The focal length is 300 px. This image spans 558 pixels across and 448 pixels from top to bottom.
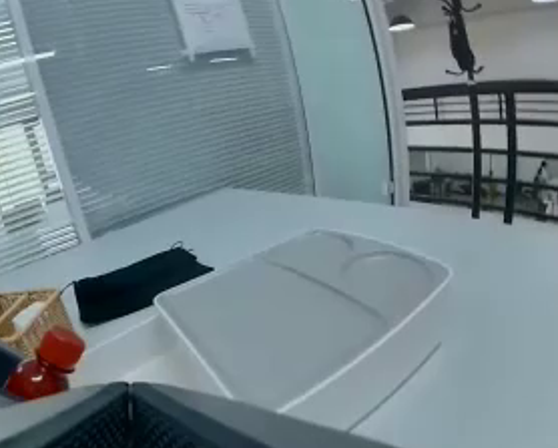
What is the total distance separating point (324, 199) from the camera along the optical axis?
827 millimetres

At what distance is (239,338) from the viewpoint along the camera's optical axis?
0.827 feet

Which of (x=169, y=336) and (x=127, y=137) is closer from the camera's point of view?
(x=169, y=336)

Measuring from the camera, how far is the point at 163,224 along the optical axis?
32.55 inches

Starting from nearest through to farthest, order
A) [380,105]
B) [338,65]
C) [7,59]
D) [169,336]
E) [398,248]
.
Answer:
1. [169,336]
2. [398,248]
3. [7,59]
4. [338,65]
5. [380,105]

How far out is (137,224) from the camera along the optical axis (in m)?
0.86

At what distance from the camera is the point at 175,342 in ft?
1.02

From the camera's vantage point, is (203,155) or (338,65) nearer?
(203,155)

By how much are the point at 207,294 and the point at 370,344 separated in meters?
0.17

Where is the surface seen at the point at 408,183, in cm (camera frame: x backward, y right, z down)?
(-221.4, 89.1, -26.3)

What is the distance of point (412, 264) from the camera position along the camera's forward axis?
0.33m

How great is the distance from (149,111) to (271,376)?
0.89 meters

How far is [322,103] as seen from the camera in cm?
150.4

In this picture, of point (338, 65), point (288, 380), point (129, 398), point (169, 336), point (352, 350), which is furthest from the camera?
point (338, 65)

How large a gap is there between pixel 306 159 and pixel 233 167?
0.42 meters

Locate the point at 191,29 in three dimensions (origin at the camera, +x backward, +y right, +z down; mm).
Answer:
(-926, -245, -676)

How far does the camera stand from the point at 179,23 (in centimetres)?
89.0

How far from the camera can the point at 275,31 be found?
1.22 m

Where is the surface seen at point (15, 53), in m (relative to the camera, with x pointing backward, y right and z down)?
(-0.533, -0.650, -0.486)

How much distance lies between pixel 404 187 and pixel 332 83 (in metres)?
0.95

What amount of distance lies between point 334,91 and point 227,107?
2.397ft

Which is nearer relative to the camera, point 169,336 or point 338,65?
point 169,336

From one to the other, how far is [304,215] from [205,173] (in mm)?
468
